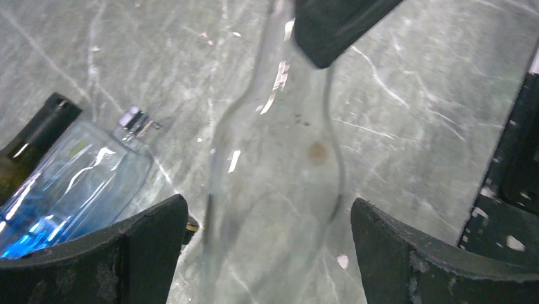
Query: Compared with panning right, does panning the camera left carry more or less chance of the square labelled bottle at <74, 195> blocking the middle of the view?
Result: More.
Query: If someone said the camera shows the square labelled bottle at <74, 195> on the gripper's left, would you disagree or agree?
Result: Agree.
